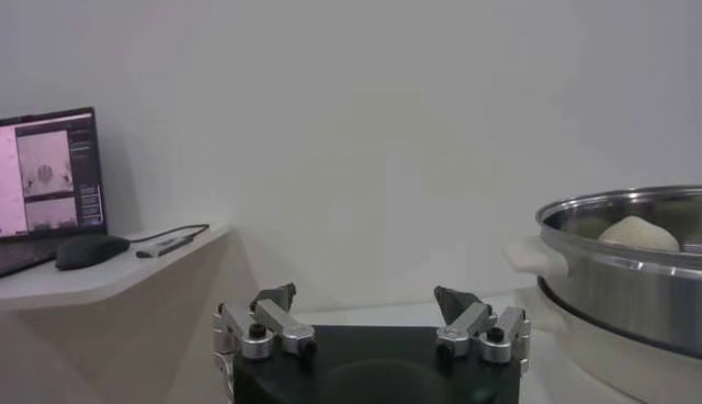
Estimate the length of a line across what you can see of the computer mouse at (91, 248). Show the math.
Actual span ≈ 4.5 cm
Opposite edges: (90, 235), (94, 264)
Apparent span = √((94 - 90)² + (264 - 235)²) = 29 px
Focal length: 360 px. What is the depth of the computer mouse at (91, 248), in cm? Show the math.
Distance = focal length · actual span / apparent span = 360 · 4.5 / 29 = 55.9 cm
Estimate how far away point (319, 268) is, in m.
0.736
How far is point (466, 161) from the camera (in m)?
0.675
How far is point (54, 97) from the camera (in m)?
0.760
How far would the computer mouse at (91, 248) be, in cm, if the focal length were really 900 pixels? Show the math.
Distance = focal length · actual span / apparent span = 900 · 4.5 / 29 = 139.7 cm
